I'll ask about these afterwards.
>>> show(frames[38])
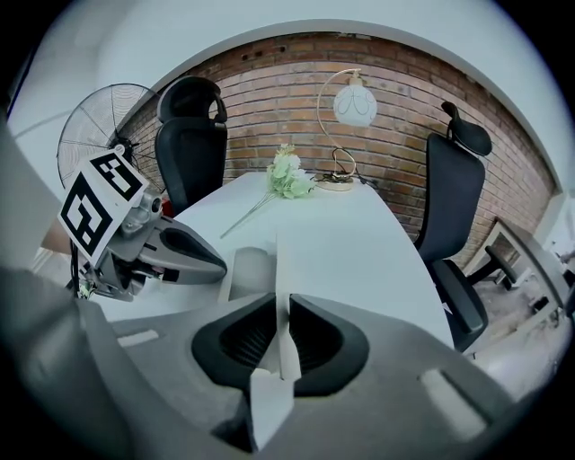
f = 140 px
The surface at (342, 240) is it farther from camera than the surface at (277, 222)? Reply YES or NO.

NO

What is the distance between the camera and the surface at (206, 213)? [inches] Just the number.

13.5

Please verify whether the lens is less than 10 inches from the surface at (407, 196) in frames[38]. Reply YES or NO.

NO

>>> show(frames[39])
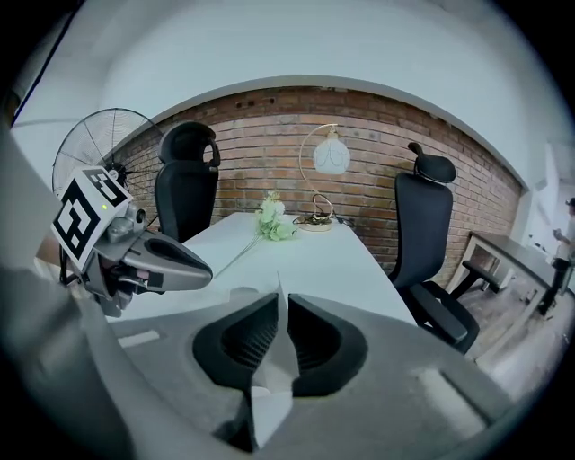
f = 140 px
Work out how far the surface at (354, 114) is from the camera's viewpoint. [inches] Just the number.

20.9

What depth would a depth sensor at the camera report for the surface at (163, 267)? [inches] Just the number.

4.3

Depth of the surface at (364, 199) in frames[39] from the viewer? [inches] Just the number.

26.6

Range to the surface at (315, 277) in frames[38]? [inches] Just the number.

7.2

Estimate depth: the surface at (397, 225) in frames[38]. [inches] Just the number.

10.8

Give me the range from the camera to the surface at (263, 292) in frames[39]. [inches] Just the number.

9.4

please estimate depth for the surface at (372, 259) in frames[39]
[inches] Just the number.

13.3

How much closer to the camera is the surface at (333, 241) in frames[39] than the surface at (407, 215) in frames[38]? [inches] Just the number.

7.0

